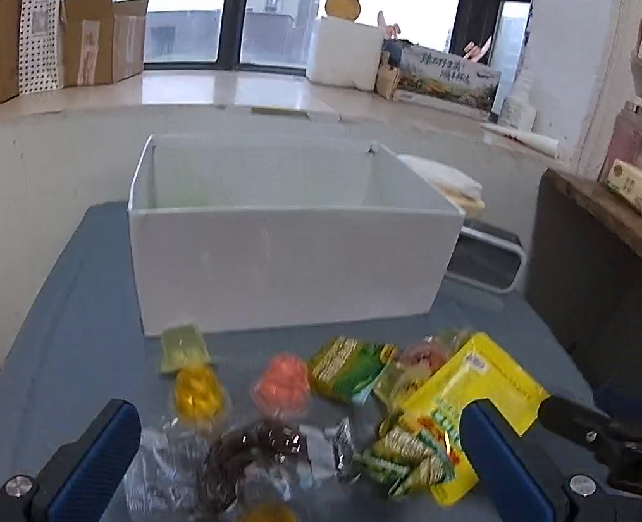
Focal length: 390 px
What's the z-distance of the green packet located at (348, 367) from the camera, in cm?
28.3 cm.
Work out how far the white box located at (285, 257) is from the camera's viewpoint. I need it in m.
0.300 m.
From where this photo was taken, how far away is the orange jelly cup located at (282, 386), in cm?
26.3 cm.
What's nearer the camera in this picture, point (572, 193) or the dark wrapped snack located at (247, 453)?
The dark wrapped snack located at (247, 453).
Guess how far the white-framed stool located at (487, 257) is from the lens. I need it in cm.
43.7 cm.
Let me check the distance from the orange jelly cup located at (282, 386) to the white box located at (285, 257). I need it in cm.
9.9 cm.
